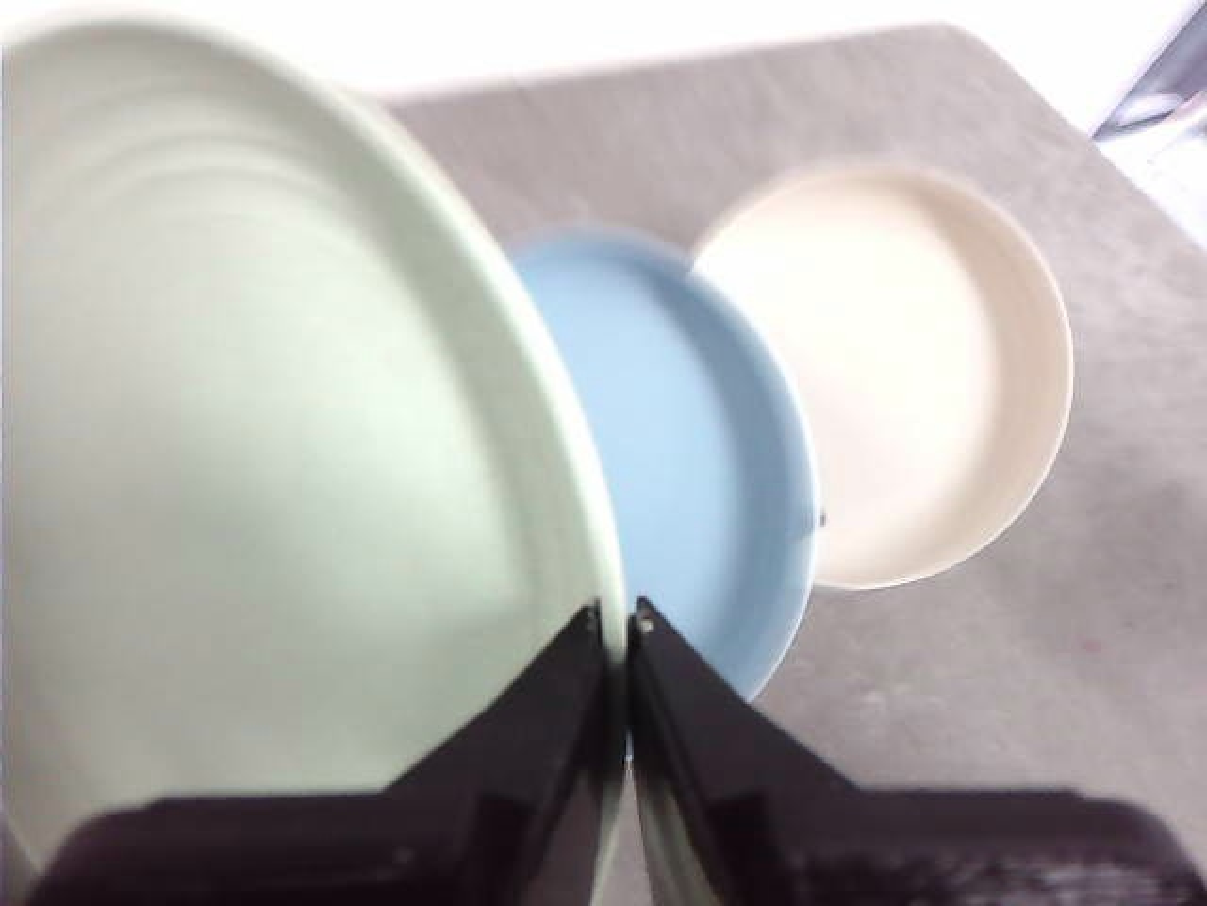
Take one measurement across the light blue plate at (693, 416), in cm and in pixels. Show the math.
Real size ≈ 16.7 cm
Opposite edges: (621, 234), (772, 669)
Size in pixels = √((772 - 621)² + (669 - 234)²) = 460 px
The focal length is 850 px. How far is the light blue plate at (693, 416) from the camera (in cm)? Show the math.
Distance from the camera = focal length · real size / size in pixels = 850 · 16.7 / 460 = 30.9 cm
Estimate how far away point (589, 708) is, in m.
0.101
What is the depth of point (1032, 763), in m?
0.460
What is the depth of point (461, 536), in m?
0.159
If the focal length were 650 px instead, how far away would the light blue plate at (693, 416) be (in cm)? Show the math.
Distance from the camera = focal length · real size / size in pixels = 650 · 16.7 / 460 = 23.6 cm
